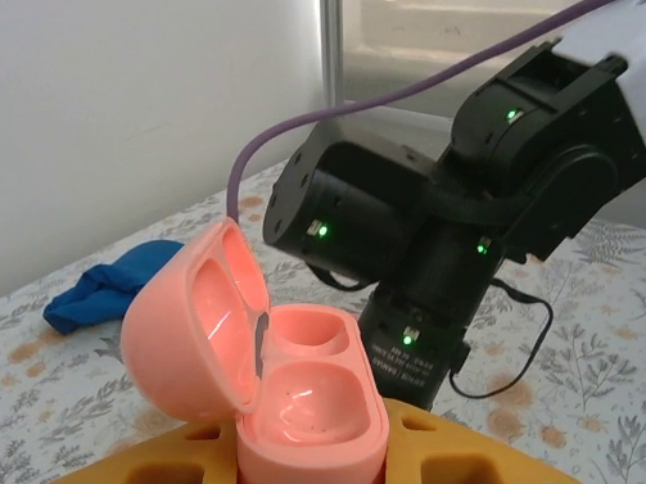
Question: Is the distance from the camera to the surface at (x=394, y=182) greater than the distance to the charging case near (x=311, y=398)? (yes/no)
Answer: yes

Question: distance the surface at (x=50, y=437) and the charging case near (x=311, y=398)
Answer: 18.3 inches

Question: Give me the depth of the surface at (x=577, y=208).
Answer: 8.9 inches

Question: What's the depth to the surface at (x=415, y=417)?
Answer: 3.4 inches

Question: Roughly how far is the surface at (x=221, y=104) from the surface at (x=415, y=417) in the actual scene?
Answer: 32.7 inches

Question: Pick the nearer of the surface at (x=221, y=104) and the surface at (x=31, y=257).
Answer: the surface at (x=31, y=257)

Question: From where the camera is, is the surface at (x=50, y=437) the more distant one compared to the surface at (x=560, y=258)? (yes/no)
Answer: no

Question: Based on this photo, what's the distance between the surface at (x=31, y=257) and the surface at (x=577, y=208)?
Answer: 26.9 inches

